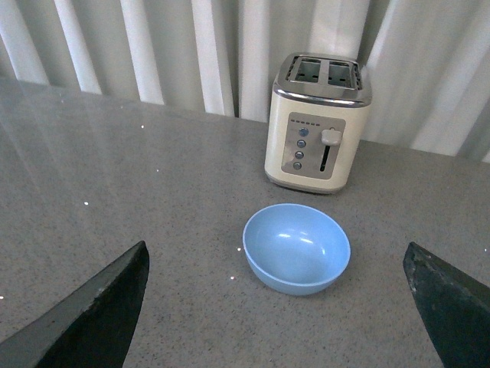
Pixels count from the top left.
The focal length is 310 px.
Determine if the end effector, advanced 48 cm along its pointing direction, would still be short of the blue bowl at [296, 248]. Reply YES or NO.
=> NO
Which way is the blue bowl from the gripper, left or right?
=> right
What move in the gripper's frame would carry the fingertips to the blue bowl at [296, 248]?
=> right by 6.5 cm, down by 22.1 cm, forward by 25.5 cm
